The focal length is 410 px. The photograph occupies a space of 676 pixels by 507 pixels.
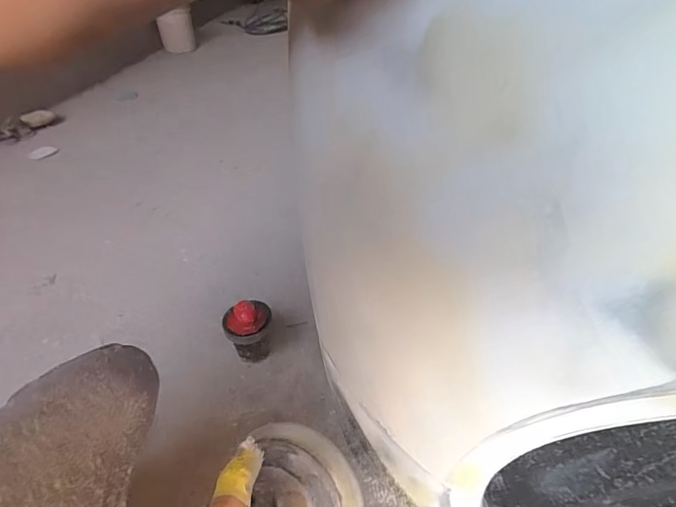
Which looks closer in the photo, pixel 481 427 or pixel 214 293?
pixel 481 427

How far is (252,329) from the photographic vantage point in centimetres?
81.4

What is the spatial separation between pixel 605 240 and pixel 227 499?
0.239 metres

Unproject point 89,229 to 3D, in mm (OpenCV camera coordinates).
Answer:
(-794, -77, 1321)

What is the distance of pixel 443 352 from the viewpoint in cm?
17.7

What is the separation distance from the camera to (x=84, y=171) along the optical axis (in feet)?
5.266

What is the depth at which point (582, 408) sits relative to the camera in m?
0.144

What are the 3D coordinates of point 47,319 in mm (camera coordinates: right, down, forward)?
(-704, 160, 1001)

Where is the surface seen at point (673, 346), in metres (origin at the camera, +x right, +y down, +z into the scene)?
(0.097, 0.027, 0.120)

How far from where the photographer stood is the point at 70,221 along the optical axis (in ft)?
4.547

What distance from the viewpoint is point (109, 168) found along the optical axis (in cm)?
162.5

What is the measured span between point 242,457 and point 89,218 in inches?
54.25

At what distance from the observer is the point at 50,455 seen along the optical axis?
1.247ft

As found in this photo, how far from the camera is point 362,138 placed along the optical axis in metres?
0.182

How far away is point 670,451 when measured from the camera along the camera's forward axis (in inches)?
6.02

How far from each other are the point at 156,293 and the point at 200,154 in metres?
0.828

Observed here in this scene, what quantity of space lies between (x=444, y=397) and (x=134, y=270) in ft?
3.697

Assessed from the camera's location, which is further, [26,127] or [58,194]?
[26,127]

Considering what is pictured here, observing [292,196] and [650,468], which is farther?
[292,196]

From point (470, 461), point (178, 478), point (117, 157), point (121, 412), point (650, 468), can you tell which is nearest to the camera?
point (650, 468)

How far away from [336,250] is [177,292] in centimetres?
93.9

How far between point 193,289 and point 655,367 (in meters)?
1.077

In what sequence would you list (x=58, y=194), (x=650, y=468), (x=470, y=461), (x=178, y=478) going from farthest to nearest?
(x=58, y=194)
(x=178, y=478)
(x=470, y=461)
(x=650, y=468)
